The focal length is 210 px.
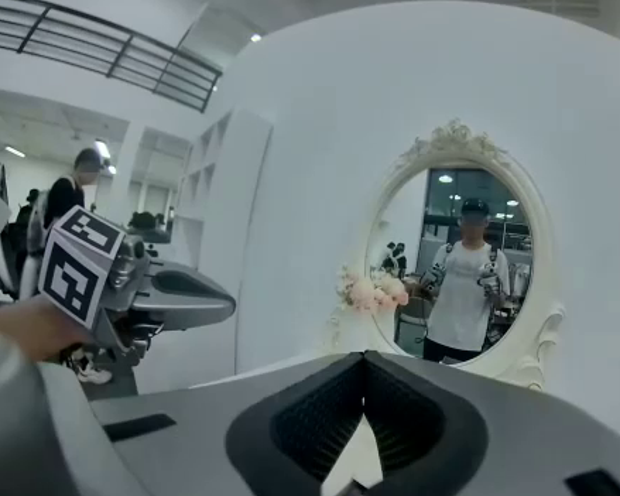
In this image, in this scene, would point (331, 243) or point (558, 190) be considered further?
point (331, 243)

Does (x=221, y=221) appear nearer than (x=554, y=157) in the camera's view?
No

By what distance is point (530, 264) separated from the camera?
0.323 meters

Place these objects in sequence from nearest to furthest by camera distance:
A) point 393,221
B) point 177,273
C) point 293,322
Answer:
point 177,273, point 393,221, point 293,322

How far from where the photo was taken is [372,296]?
51.3 centimetres

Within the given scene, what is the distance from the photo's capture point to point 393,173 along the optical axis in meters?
0.561

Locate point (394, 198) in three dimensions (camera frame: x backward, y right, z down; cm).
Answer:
(-59.9, 25.1, -15.2)

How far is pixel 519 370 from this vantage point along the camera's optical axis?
0.284 metres

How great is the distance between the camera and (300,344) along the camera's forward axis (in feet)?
2.758

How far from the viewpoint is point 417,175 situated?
539mm

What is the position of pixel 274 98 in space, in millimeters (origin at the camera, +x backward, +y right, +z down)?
(-1261, -271, -967)

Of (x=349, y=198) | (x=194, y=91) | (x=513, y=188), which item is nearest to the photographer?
(x=513, y=188)

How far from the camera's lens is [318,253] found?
80.1cm

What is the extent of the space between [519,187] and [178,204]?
2.042 m

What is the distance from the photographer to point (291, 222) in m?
0.948

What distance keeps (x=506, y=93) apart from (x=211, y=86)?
398.8cm

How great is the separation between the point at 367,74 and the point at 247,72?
1.812 meters

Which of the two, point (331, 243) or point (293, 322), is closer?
point (331, 243)

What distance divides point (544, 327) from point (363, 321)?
0.429m

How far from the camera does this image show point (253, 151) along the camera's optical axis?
1173 mm

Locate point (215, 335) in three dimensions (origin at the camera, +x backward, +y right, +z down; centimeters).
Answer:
(-118.2, -55.5, 49.1)

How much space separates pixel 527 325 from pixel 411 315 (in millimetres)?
314

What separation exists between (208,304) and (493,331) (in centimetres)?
57.1
